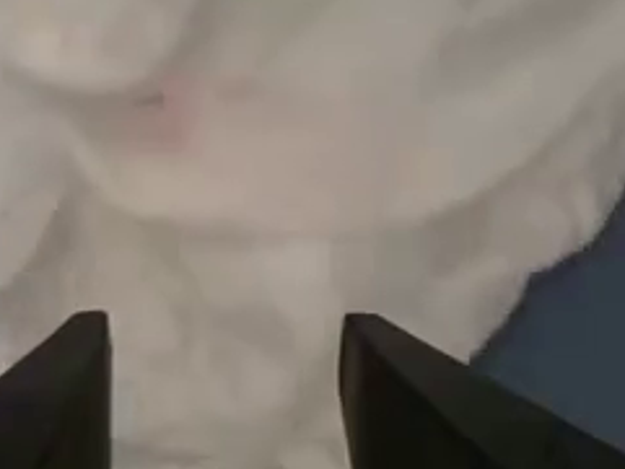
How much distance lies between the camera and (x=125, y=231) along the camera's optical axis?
0.243m

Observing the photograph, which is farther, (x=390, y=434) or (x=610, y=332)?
(x=610, y=332)

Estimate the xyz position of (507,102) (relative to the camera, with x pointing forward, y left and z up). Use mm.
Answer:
(250, -53, 37)

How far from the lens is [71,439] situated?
0.077m

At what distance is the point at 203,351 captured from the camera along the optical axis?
0.235 meters

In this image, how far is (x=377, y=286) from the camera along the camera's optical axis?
24.0cm

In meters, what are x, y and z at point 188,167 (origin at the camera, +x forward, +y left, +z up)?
(0.243, 0.037, 0.020)

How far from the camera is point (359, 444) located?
0.334ft

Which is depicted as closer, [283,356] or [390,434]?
[390,434]

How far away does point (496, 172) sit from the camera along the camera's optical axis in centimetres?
24.7

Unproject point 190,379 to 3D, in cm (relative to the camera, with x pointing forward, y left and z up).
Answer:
(23.3, 3.4, -4.0)

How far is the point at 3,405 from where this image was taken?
0.074 m

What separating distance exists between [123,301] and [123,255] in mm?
14

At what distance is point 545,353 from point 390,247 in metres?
0.049

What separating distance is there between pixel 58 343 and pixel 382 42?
17.4 centimetres

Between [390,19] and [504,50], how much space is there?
33mm

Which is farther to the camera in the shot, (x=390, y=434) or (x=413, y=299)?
(x=413, y=299)

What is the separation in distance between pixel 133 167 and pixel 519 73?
113 mm

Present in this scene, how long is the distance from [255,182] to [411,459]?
0.527 ft

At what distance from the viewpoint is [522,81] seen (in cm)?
25.1

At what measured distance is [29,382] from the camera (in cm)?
8.0
